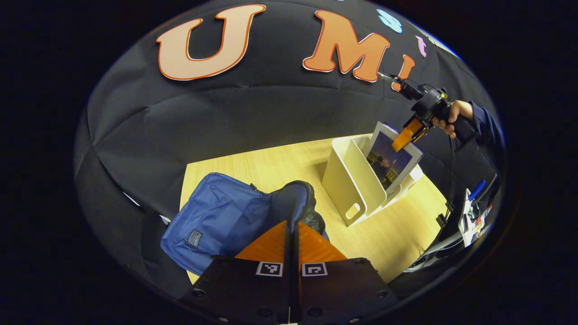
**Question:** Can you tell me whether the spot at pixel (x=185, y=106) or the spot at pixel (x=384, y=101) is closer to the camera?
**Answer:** the spot at pixel (x=185, y=106)

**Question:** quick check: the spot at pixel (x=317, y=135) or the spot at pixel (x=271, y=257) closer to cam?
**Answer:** the spot at pixel (x=271, y=257)

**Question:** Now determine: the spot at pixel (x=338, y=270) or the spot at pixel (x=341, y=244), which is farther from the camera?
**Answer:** the spot at pixel (x=341, y=244)

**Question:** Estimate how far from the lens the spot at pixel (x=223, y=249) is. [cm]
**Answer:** 24.1 cm

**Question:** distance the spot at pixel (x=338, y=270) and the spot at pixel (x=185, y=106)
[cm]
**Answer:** 53.9 cm

